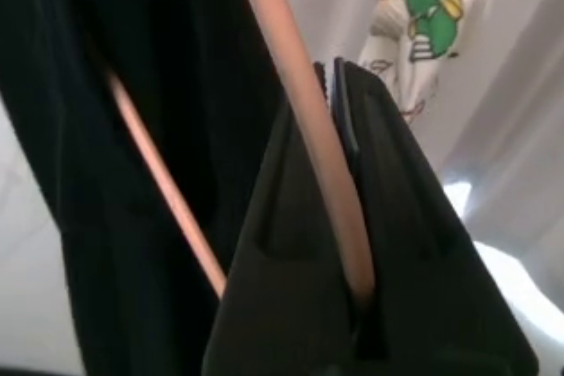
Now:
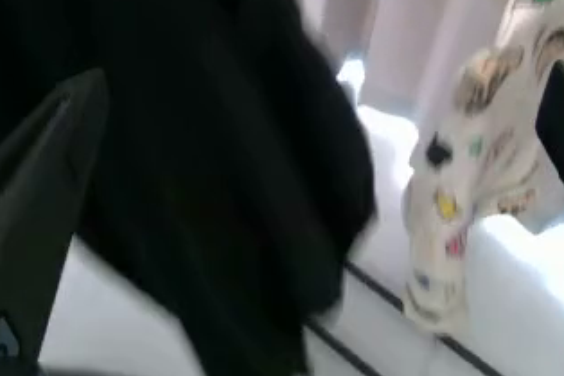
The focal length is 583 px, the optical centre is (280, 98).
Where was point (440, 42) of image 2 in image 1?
[327, 21]
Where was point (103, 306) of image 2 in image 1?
out of view
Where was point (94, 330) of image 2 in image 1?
out of view
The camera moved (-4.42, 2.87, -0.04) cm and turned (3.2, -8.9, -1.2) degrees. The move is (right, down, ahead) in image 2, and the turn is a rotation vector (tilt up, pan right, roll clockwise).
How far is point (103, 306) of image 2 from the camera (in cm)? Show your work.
Same point in image 1: out of view, so can't triangulate
Estimated depth ≈ 111.9 cm
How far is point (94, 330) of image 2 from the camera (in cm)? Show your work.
Same point in image 1: out of view, so can't triangulate
Estimated depth ≈ 109.2 cm
